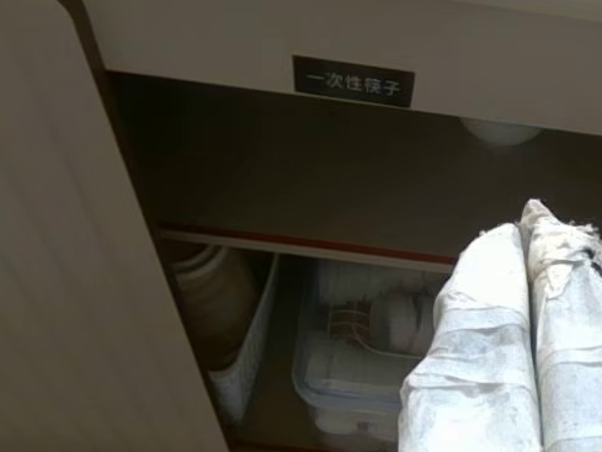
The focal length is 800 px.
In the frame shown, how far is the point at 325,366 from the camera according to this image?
96.1cm

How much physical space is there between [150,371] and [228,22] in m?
0.517

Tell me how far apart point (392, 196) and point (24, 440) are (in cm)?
66.8

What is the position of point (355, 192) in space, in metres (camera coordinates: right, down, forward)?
(0.058, -0.032, 0.810)

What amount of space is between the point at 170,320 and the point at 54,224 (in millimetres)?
158

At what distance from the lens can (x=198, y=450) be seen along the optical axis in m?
1.100

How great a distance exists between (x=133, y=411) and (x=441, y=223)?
1.501 ft

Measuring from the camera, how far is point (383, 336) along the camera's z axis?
955 millimetres

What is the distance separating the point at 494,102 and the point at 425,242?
12.97 inches

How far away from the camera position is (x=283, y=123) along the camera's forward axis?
81.6cm

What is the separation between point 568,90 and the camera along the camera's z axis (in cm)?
43.6

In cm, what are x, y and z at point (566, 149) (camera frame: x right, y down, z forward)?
(28.5, -8.3, 82.1)

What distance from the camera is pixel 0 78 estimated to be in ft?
1.668

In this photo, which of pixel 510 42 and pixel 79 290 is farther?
pixel 79 290

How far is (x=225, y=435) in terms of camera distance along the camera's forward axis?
1.053m

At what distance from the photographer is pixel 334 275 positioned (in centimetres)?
100.5

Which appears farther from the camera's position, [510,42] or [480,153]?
[480,153]

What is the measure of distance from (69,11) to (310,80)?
130 millimetres

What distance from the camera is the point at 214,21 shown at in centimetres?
45.0

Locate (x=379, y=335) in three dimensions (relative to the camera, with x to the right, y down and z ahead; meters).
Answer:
(0.098, 0.134, 0.958)
